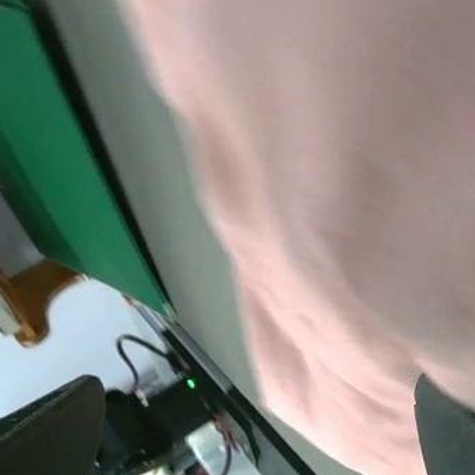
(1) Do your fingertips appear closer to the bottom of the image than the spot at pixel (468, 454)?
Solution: No.
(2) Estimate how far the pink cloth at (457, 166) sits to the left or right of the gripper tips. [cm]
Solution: I'd say 3.5 cm to the right.
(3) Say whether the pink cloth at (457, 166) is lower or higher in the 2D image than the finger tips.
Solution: In the 2D image, the pink cloth at (457, 166) appears higher than the finger tips.
